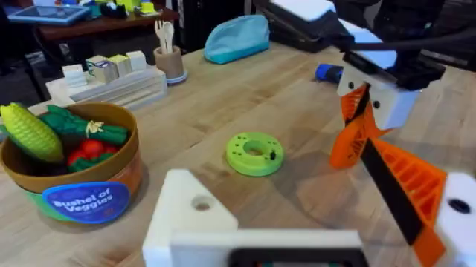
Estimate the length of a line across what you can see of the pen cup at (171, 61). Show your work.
Physical span ≈ 5.5 cm
Endpoints: (156, 65), (181, 60)
Span in pixels = √((181 - 156)² + (65 - 60)²) = 25 px
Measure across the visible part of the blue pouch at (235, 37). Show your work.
Physical span ≈ 9.8 cm
Endpoints: (230, 20), (242, 57)
Span in pixels = √((242 - 230)² + (57 - 20)²) = 39 px
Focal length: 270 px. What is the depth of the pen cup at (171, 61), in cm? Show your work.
Depth = focal length · physical span / span in pixels = 270 · 5.5 / 25 = 59.4 cm
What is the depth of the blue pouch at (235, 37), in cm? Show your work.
Depth = focal length · physical span / span in pixels = 270 · 9.8 / 39 = 67.8 cm
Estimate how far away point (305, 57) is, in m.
0.78
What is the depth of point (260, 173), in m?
0.39
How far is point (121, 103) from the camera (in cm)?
51.4
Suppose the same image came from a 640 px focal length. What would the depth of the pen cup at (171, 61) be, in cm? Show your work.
Depth = focal length · physical span / span in pixels = 640 · 5.5 / 25 = 140.8 cm
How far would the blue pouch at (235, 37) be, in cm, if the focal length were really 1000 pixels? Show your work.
Depth = focal length · physical span / span in pixels = 1000 · 9.8 / 39 = 251.3 cm
